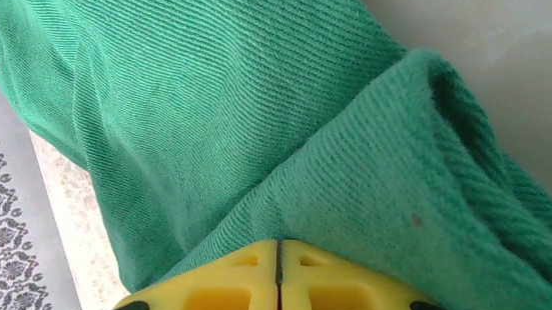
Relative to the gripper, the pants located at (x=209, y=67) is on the left.
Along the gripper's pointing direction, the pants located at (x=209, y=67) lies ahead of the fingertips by 38 millimetres.
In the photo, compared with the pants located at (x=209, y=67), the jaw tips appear lower.
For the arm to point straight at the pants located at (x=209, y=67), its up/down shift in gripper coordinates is 35 millimetres up.
